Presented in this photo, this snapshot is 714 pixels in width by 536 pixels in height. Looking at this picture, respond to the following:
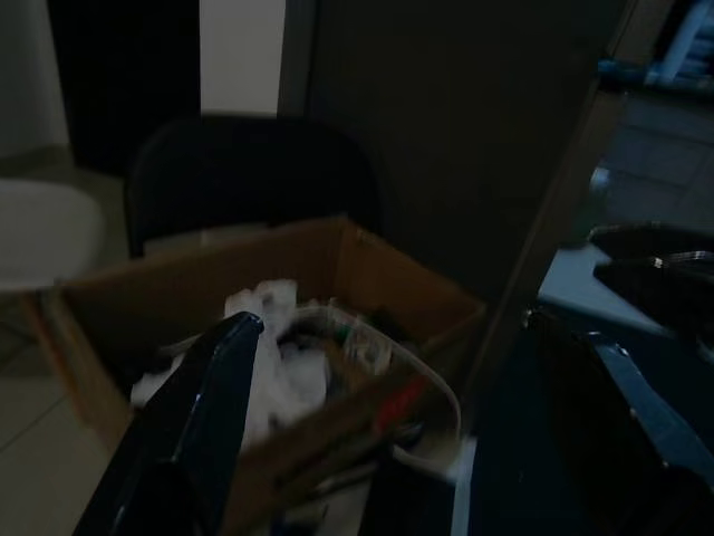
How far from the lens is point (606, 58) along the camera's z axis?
0.713m

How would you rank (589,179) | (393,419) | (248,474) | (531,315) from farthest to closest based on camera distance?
(589,179) → (393,419) → (248,474) → (531,315)

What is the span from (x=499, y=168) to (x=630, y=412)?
2.644 feet

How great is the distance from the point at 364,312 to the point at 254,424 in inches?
16.20

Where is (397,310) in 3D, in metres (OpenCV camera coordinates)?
(0.058, 0.083, 0.771)

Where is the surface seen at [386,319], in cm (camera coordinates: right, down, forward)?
(3.9, 9.7, 76.0)

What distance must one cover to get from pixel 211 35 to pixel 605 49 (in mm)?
647

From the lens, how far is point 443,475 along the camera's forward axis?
1.058 m

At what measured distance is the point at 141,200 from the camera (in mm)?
651

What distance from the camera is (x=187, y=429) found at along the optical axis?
7.0cm

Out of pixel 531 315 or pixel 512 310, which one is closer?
pixel 531 315

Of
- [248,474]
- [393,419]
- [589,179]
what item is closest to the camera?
[248,474]

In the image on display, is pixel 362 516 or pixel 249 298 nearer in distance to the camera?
pixel 249 298

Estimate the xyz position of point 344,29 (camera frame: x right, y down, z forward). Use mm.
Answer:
(-34, -418, 821)

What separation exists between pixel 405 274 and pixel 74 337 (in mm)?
469

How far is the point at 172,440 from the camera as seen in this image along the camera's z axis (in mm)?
67

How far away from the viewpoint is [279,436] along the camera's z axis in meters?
0.421

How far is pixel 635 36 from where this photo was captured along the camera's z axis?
69.1cm

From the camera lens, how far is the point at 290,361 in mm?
497

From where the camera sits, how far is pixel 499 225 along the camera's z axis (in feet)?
2.849

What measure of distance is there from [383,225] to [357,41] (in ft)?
1.128

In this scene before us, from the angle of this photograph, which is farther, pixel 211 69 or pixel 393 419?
pixel 211 69

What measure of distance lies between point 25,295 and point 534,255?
100.2cm
